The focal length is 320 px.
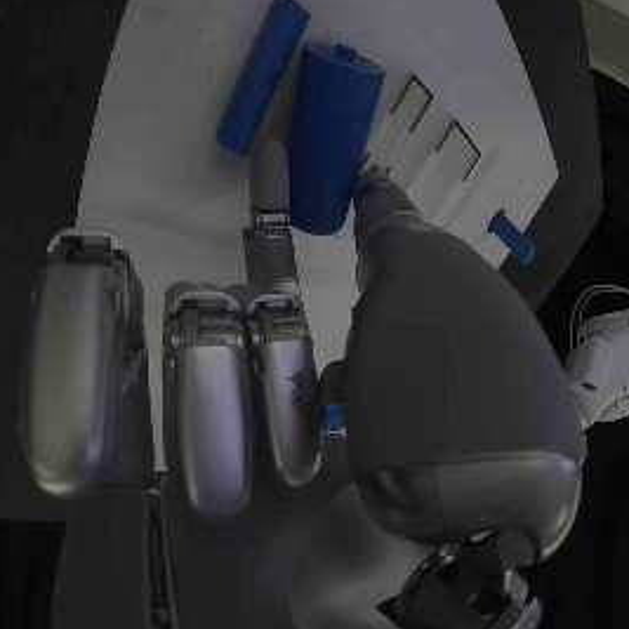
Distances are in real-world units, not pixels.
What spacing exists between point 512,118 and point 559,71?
0.267 ft

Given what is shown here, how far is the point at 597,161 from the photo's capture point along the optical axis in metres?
0.347

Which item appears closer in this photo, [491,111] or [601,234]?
[491,111]

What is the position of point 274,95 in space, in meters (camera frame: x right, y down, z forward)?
(-0.016, -0.068, 0.109)

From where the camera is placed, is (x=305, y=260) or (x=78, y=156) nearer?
(x=78, y=156)

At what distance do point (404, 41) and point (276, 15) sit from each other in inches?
2.77

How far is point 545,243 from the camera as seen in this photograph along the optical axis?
1.283ft

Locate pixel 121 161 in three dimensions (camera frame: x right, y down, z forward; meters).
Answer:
(-0.078, -0.047, 0.107)

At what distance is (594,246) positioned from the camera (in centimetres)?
98.8

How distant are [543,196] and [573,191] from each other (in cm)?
12.4

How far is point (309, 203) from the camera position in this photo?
124 mm

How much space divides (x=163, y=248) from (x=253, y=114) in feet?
0.217

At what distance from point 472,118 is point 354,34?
0.106 m

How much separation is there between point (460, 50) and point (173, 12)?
152mm

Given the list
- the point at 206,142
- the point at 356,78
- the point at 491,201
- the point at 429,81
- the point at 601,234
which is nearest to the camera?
the point at 356,78

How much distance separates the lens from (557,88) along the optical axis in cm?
20.4

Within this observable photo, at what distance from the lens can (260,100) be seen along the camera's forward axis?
0.107m

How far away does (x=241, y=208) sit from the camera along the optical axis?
145mm

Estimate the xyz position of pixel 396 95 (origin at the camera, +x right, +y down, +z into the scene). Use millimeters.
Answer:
(42, -89, 142)

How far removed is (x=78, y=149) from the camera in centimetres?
9.6

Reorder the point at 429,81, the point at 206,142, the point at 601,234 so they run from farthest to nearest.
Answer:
1. the point at 601,234
2. the point at 429,81
3. the point at 206,142

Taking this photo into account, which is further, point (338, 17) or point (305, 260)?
point (305, 260)

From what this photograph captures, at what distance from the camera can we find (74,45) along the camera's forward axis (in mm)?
75
